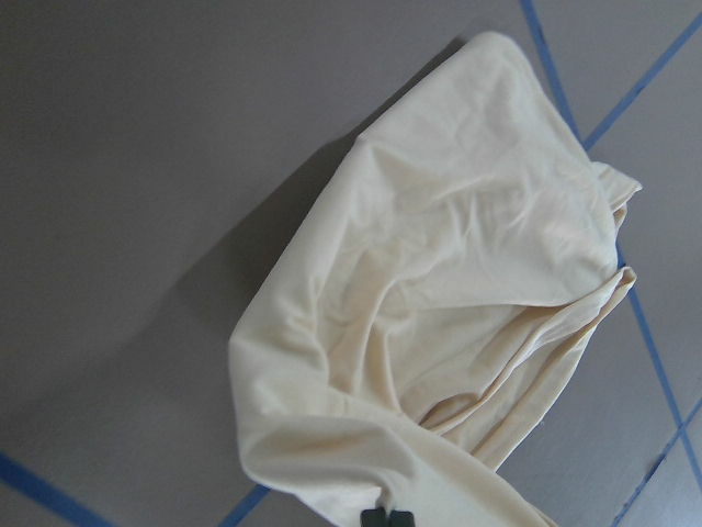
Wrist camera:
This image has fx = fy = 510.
> Which is at a greater distance from the camera, the spot at pixel 190,26 or the spot at pixel 575,43?
The spot at pixel 575,43
> Of the spot at pixel 382,457 and the spot at pixel 98,311, which has the smaller depth?
The spot at pixel 382,457
> Which is closest to the camera between the spot at pixel 97,134 and the spot at pixel 502,350?
The spot at pixel 97,134
> Can you estimate how far the spot at pixel 97,134 is from the spot at pixel 502,350?
29.8 centimeters
